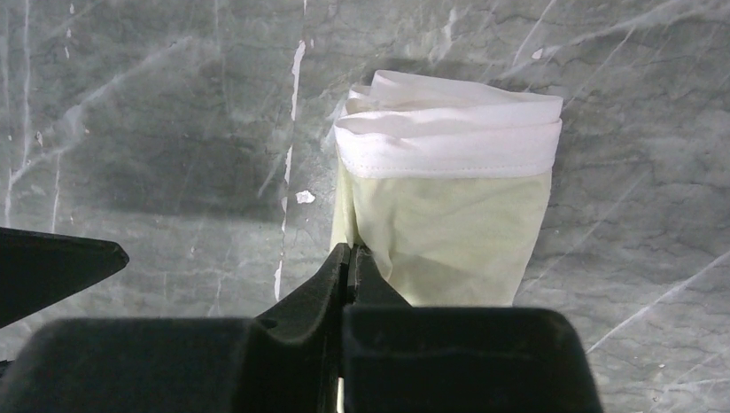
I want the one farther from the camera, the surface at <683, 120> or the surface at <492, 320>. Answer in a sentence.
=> As for the surface at <683, 120> and the surface at <492, 320>, the farther away is the surface at <683, 120>.
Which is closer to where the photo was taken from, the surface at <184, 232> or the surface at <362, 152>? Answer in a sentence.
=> Between the surface at <184, 232> and the surface at <362, 152>, the lens is nearest to the surface at <362, 152>.
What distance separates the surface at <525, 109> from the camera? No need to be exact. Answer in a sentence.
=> Relative to the camera, the surface at <525, 109> sits at a depth of 12 cm.
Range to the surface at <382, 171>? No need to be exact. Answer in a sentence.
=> As far as I can tell, the surface at <382, 171> is 13 cm from the camera.
